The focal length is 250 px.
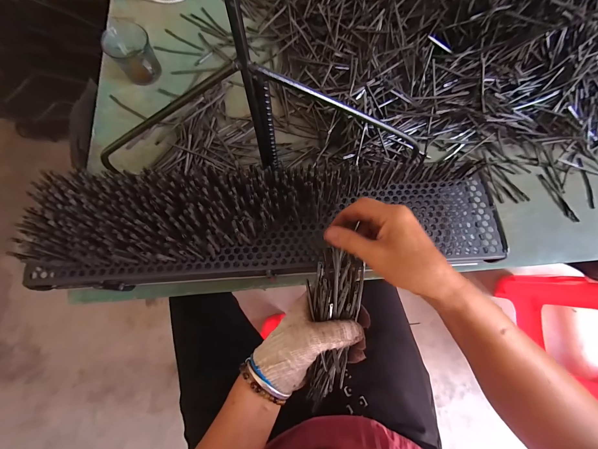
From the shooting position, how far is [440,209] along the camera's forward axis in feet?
1.13

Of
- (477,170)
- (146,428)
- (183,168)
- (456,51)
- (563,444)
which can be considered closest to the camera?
(563,444)

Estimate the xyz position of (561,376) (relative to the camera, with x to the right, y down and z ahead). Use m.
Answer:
(0.235, 0.136, 0.227)

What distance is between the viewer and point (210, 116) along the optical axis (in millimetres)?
465

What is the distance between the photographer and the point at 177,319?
47.9cm

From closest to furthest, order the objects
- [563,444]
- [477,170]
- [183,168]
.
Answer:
[563,444], [477,170], [183,168]

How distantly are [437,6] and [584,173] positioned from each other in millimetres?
397

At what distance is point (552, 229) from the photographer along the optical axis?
428mm

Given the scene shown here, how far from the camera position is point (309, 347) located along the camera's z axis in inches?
9.93

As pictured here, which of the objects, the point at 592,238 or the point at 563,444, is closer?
the point at 563,444

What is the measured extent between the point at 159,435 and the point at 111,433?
0.497 ft

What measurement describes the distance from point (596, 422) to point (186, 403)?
50.5 cm

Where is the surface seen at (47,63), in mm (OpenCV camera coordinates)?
(-947, -606, 951)

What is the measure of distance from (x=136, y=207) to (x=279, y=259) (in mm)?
179

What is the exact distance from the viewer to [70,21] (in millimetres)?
962

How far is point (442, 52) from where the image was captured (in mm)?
474

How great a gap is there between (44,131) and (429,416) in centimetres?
155.6

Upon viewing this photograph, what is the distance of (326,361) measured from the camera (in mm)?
273

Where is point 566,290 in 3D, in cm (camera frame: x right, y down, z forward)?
(85.8, 21.0, 81.0)

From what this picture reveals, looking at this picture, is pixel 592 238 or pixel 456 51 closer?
pixel 592 238

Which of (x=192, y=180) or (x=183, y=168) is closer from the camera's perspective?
(x=192, y=180)

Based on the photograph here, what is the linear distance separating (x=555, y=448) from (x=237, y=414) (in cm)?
29.2

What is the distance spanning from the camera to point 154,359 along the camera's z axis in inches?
35.98
